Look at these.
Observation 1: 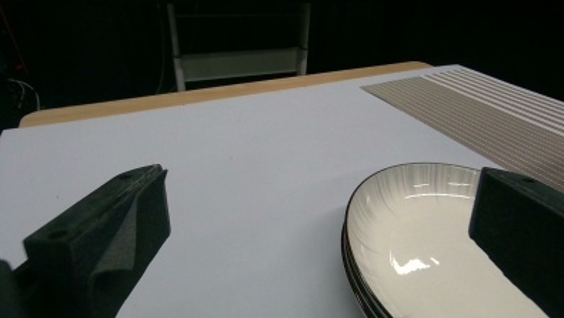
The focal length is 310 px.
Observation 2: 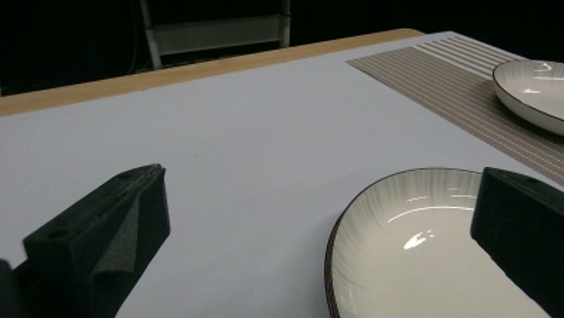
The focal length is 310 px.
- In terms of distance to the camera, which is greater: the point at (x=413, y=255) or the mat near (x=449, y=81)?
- Between the mat near (x=449, y=81) and the point at (x=413, y=255), the one that lies farther from the camera is the mat near (x=449, y=81).
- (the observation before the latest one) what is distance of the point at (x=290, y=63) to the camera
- The point at (x=290, y=63) has a depth from the camera of 188.0 cm.
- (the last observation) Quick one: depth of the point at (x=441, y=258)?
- The point at (x=441, y=258) has a depth from the camera of 20.2 cm.
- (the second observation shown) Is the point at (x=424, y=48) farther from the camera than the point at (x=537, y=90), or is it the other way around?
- Given the point at (x=424, y=48) and the point at (x=537, y=90), the farther one from the lens is the point at (x=424, y=48).
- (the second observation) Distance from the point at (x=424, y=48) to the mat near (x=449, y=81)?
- Between the mat near (x=449, y=81) and the point at (x=424, y=48), the distance is 12.8 cm.
